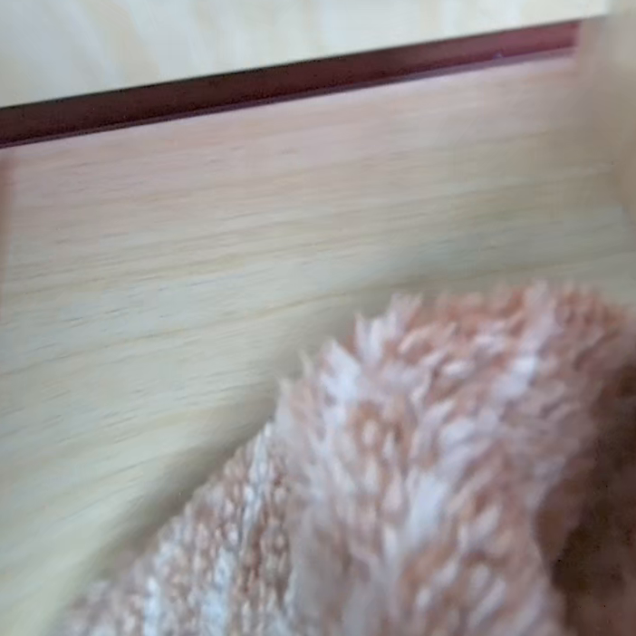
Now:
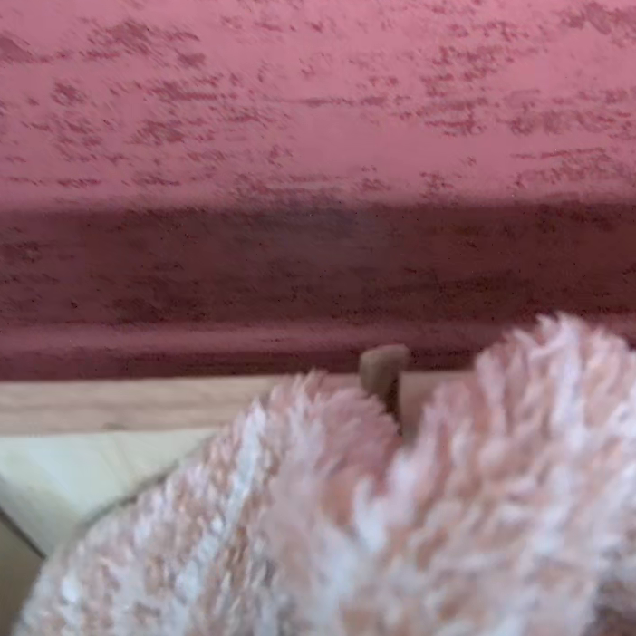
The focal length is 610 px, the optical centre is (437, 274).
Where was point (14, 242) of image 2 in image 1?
out of view
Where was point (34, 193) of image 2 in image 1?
out of view
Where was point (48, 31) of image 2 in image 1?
out of view
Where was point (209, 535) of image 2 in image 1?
moved
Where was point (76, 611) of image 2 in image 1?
moved
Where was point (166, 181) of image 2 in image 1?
out of view
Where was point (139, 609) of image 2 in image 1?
moved
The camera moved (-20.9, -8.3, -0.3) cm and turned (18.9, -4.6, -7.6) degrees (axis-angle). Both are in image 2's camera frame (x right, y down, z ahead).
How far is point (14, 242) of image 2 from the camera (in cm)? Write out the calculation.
Match in image 1: out of view, so can't triangulate
Depth ≈ 41.6 cm
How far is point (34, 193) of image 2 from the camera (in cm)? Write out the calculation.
Match in image 1: out of view, so can't triangulate
Depth ≈ 38.8 cm
